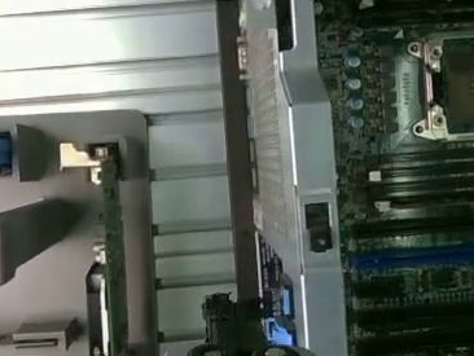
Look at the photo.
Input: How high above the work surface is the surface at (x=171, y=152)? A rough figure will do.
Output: 0 centimetres
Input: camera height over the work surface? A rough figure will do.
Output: 37 centimetres
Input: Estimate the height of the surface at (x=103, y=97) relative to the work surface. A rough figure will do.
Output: 0 centimetres
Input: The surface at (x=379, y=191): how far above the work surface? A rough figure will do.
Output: 2 centimetres
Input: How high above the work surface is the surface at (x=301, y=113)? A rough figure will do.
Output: 17 centimetres
